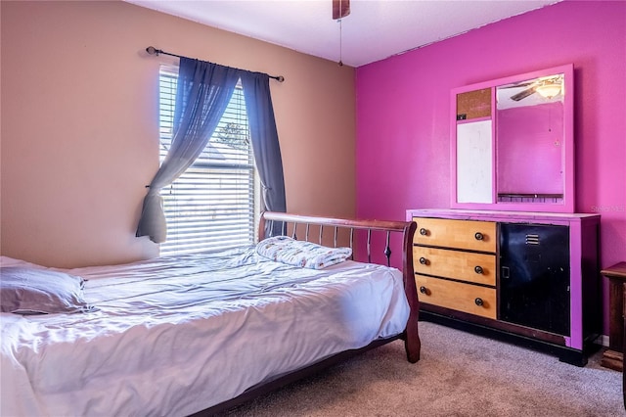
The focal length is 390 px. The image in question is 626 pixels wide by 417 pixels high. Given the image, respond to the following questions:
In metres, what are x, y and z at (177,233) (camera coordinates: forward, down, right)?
(3.11, 0.20, -1.08)

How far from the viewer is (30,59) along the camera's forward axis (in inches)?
96.6

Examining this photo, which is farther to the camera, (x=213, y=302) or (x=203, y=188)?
(x=203, y=188)

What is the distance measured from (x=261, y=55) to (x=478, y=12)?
182cm

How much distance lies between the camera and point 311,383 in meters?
2.11

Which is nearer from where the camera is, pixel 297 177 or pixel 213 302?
pixel 213 302

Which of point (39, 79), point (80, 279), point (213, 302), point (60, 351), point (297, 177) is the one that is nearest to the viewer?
point (60, 351)

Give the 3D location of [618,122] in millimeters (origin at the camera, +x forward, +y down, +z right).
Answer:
(2578, -565, 2016)

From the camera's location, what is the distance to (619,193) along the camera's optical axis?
8.45 feet

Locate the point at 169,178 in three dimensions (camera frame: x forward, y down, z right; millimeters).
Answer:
(2949, -225, -1081)

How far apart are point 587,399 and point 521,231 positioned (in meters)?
1.02

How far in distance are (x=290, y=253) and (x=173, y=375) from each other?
4.14ft

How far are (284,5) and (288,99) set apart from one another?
0.99m

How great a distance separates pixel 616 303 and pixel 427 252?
1.21 metres

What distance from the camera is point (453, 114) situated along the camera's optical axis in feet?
11.1

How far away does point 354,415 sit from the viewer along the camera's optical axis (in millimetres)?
1797

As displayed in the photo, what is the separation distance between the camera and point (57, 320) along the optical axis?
4.92ft

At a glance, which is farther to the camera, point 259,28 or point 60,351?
point 259,28

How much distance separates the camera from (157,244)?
119 inches

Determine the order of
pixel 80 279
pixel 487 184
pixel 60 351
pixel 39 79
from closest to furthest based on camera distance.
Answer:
pixel 60 351 → pixel 80 279 → pixel 39 79 → pixel 487 184

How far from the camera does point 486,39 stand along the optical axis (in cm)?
322

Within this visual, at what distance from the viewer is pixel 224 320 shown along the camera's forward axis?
158cm

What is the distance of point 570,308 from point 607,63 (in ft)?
5.41
